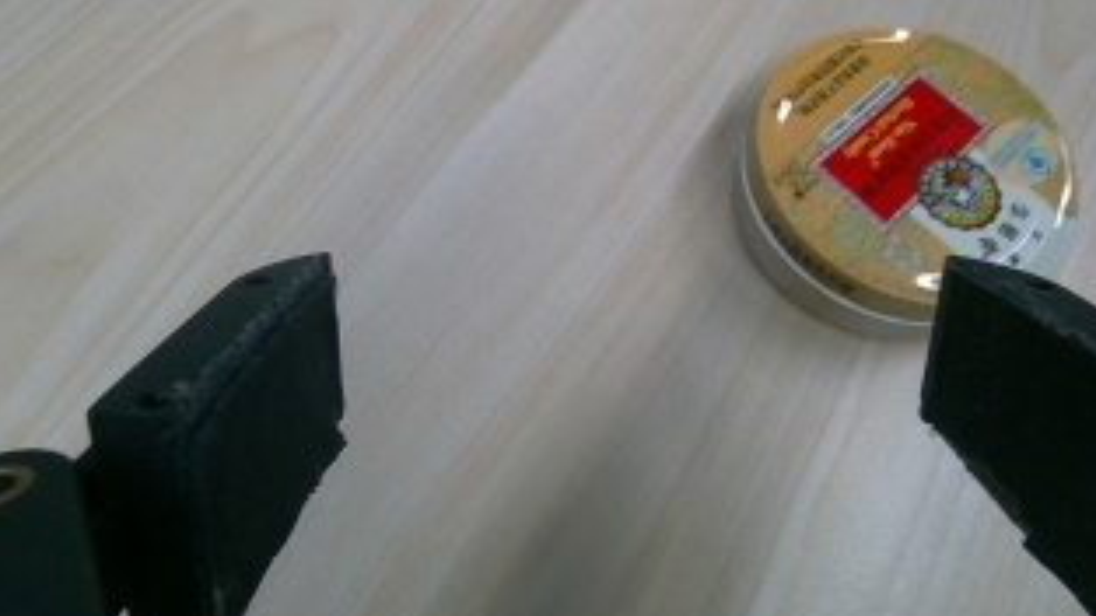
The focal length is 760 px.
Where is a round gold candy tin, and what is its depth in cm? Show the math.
Position in the image: (905, 166)
Edge pixels: (751, 241), (1039, 105)
Apparent size = √((1039 - 751)² + (241 - 105)²) = 318 px
Physical size ≈ 7.2 cm
Distance from the camera = focal length · physical size / apparent size = 760 · 7.2 / 318 = 17.2 cm
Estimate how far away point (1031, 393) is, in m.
0.078
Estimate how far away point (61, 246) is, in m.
0.167
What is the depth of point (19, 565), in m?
0.052
